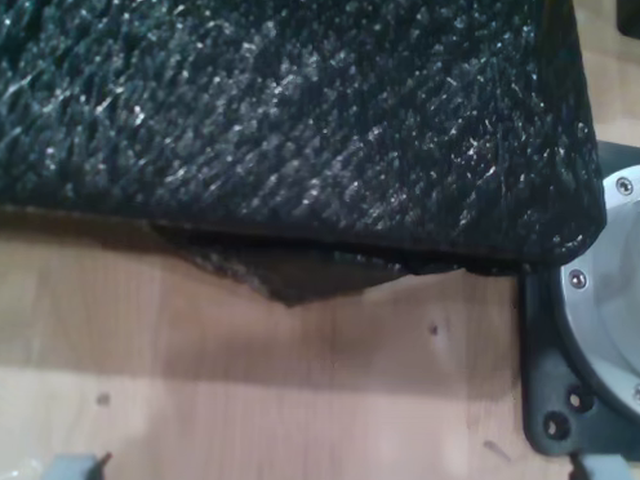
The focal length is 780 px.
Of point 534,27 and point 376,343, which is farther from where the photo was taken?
point 376,343

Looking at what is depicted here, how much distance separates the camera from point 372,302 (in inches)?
12.55

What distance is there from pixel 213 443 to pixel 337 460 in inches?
1.86

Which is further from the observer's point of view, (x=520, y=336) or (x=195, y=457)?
(x=520, y=336)

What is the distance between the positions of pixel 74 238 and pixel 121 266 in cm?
2.0

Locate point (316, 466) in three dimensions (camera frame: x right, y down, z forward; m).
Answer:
(-0.001, 0.085, 0.293)

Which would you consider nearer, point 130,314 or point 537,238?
point 537,238

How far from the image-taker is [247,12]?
0.232m

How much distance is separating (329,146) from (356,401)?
4.69 inches

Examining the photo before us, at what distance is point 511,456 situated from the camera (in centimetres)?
31.4

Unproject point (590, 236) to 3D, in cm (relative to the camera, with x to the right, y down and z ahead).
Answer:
(8.5, -0.1, 24.6)

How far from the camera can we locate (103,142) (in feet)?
0.695

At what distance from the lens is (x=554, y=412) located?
0.321m

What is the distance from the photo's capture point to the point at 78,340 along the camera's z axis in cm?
28.4

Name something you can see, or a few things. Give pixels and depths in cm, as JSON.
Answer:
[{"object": "underlayer", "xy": [294, 275], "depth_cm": 27.3}, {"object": "black textured mat", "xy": [249, 94], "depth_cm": 22.4}, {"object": "black mounting plate", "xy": [546, 385], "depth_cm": 32.3}, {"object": "bare light wooden tabletop", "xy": [314, 430], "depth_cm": 29.7}]

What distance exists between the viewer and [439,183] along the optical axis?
0.767 ft

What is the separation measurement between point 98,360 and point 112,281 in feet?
0.097

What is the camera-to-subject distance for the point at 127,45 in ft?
0.721
